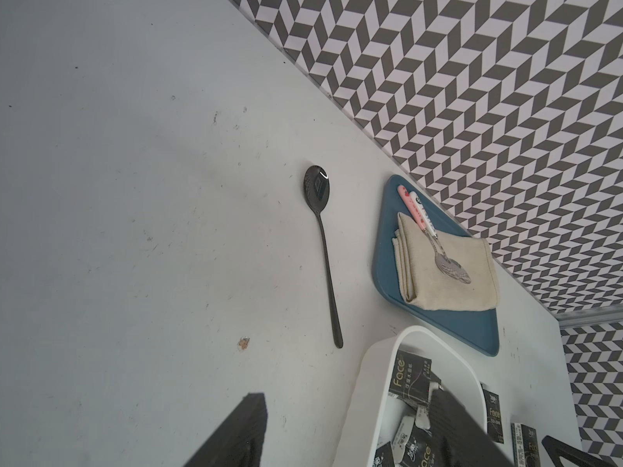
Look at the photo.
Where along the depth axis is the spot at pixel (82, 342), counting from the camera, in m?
0.193 m
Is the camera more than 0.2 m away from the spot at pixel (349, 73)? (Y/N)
Y
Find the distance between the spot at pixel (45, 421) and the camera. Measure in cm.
17.2 cm
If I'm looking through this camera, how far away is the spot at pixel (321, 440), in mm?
250 mm
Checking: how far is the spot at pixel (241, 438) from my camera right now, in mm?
75 mm
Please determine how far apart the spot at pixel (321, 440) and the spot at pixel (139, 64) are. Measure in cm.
40.2 cm
